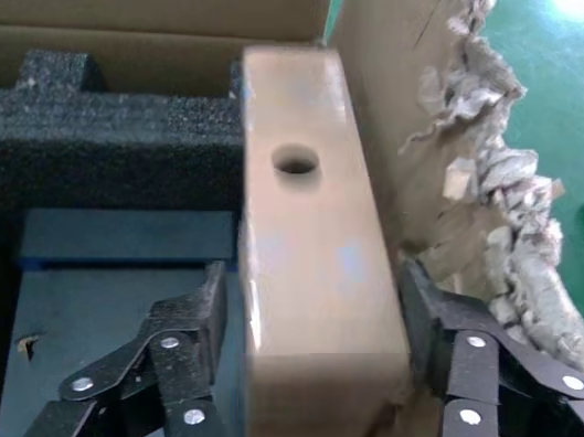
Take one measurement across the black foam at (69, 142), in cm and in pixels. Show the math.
True span ≈ 10.9 cm
Edge pixels: (56, 52), (80, 208)
Span in pixels = sqrt((80 - 56)^2 + (208 - 52)^2) = 158 px
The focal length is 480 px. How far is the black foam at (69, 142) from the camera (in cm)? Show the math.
Depth = focal length * true span / span in pixels = 480 * 10.9 / 158 = 33.1 cm
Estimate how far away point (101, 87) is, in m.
0.358
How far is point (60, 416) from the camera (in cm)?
9.3
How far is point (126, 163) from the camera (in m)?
0.330
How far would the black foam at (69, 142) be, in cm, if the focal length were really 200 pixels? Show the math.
Depth = focal length * true span / span in pixels = 200 * 10.9 / 158 = 13.8 cm
